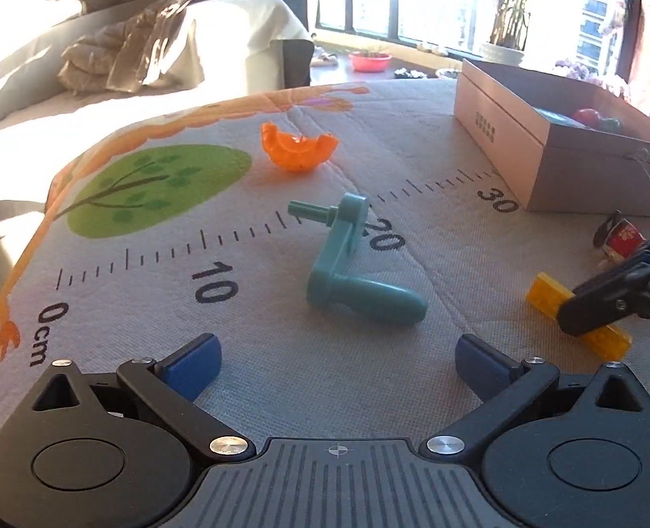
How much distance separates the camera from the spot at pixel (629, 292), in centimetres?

9.6 centimetres from the camera.

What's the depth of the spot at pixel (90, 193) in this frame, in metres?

Maybe 0.270 metres.

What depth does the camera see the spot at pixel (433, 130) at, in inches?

Maybe 13.4 inches.

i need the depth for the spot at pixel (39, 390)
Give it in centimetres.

Depth: 6.9 centimetres.

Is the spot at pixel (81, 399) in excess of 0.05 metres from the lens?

yes

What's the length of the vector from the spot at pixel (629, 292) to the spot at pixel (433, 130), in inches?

My estimate is 11.2 inches.

